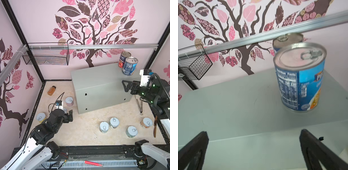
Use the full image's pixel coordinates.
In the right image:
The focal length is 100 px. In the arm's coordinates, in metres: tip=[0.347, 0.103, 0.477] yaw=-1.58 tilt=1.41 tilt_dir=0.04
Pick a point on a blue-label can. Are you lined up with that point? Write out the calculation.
Blue-label can: pixel (300, 82)
Where the gripper would land, going straight down: (271, 169)
Gap right in the picture ≈ 0.076 m
Gap up in the picture ≈ 0.079 m
Picture right, in the arm's axes = (cos(yaw), sin(yaw)) = (cos(-1.58), sin(-1.58)) = (-0.009, -1.000)
Picture up, in the arm's axes = (-sin(yaw), cos(yaw)) = (1.000, -0.009)
Move = gap right · picture right + gap up · picture up = 0.076 · (-0.009, -1.000) + 0.079 · (1.000, -0.009) = (0.078, -0.077) m
New position = tip + move = (0.347, 0.103) + (0.078, -0.077) = (0.425, 0.026) m
Distance to move = √(0.078² + (-0.077)²) = 0.110 m
Lined up (within 0.02 m)? 0.110 ≥ 0.02, so no
